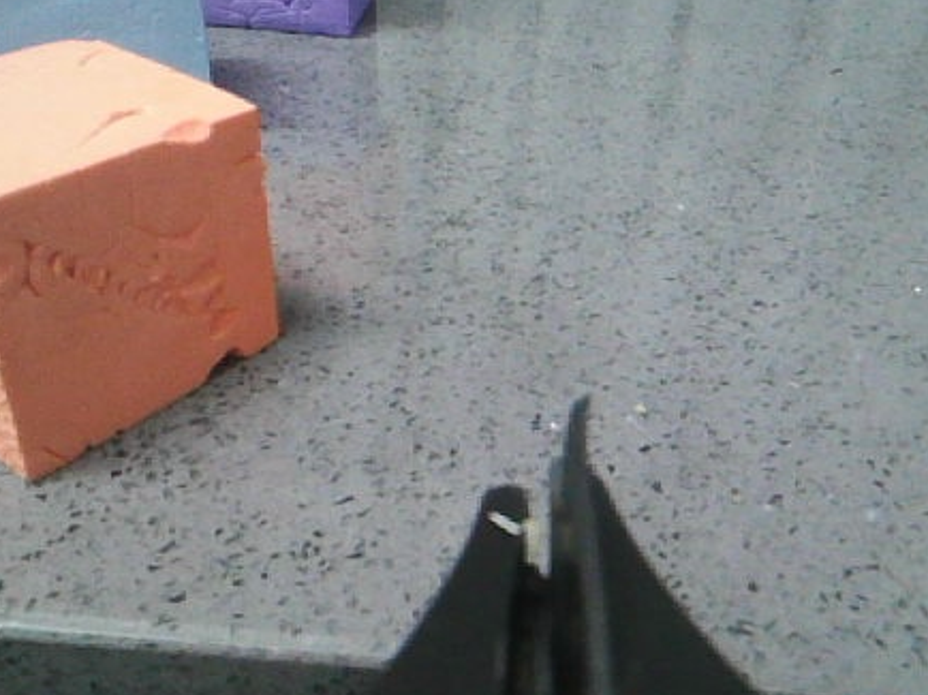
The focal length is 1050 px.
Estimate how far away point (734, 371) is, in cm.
24.7
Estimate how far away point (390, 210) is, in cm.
30.4
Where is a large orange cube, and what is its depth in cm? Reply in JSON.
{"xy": [67, 244], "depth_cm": 19.2}
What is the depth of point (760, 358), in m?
0.25
